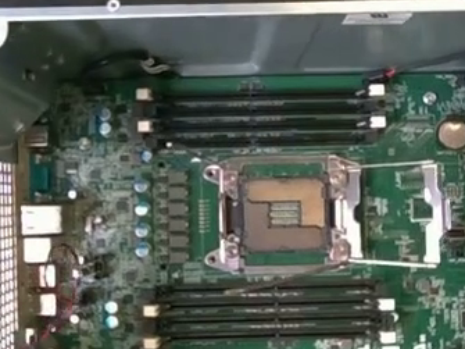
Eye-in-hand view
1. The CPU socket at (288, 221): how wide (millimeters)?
~85mm
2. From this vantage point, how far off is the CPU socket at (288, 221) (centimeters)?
~35.7cm
